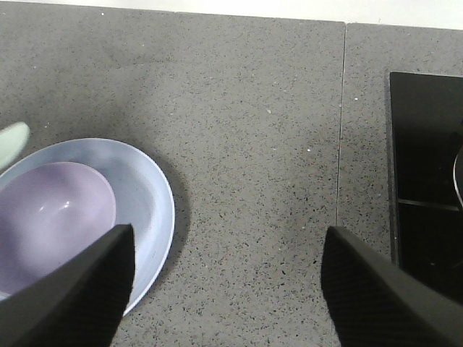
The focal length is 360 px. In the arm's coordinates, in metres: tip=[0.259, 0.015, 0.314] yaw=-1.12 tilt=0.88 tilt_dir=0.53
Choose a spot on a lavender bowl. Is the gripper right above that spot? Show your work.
Lavender bowl: pixel (58, 206)
Spot straight below the gripper: (250, 323)
Gap right in the picture ≈ -0.208 m
Gap up in the picture ≈ 0.119 m
Picture right, in the arm's axes = (cos(yaw), sin(yaw)) = (cos(-1.12), sin(-1.12)) = (0.436, -0.900)
Picture up, in the arm's axes = (-sin(yaw), cos(yaw)) = (0.900, 0.436)
Move = gap right × picture right + gap up × picture up = -0.208 × (0.436, -0.900) + 0.119 × (0.900, 0.436) = (0.016, 0.239) m
Goal = tip + move = (0.259, 0.015) + (0.016, 0.239) = (0.275, 0.254) m
Length of the move = √(0.016² + 0.239²) = 0.240 m
Lined up (within 0.02 m)? 0.240 ≥ 0.02, so no
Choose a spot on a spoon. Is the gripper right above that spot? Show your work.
Spoon: pixel (15, 135)
Spot straight below the gripper: (250, 323)
Gap right in the picture ≈ -0.298 m
Gap up in the picture ≈ 0.224 m
Picture right, in the arm's axes = (cos(yaw), sin(yaw)) = (cos(-1.12), sin(-1.12)) = (0.436, -0.900)
Picture up, in the arm's axes = (-sin(yaw), cos(yaw)) = (0.900, 0.436)
Move = gap right × picture right + gap up × picture up = -0.298 × (0.436, -0.900) + 0.224 × (0.900, 0.436) = (0.072, 0.366) m
Goal = tip + move = (0.259, 0.015) + (0.072, 0.366) = (0.331, 0.381) m
Length of the move = √(0.072² + 0.366²) = 0.373 m
Lined up (within 0.02 m)? 0.373 ≥ 0.02, so no
